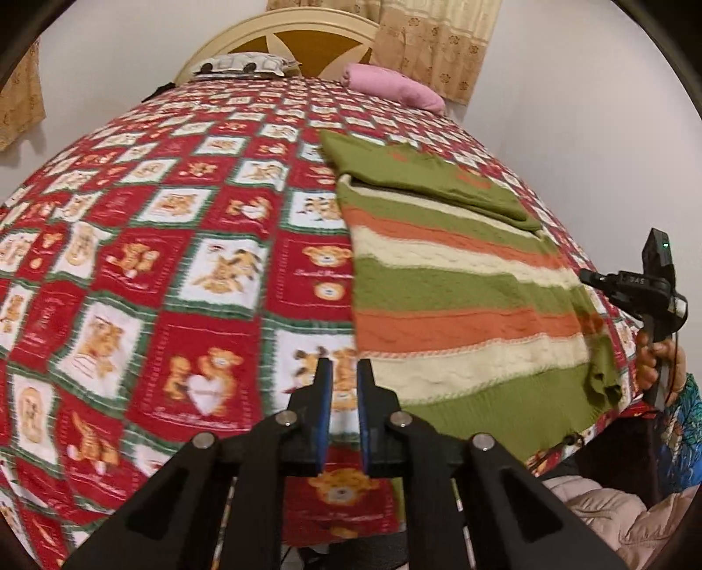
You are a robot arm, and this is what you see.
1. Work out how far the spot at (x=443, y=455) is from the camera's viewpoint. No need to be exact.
0.06 m
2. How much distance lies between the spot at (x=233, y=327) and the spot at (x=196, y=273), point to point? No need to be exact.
0.06 m
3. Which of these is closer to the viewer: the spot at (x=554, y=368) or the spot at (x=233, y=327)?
The spot at (x=233, y=327)
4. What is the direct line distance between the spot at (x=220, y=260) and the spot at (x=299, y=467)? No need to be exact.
0.19 m
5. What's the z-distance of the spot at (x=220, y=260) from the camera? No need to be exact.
0.21 m
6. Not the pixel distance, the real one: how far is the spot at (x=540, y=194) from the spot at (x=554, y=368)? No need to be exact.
1.84 m
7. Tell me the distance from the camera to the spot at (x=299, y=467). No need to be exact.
0.06 m
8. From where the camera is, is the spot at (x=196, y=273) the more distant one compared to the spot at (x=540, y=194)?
No
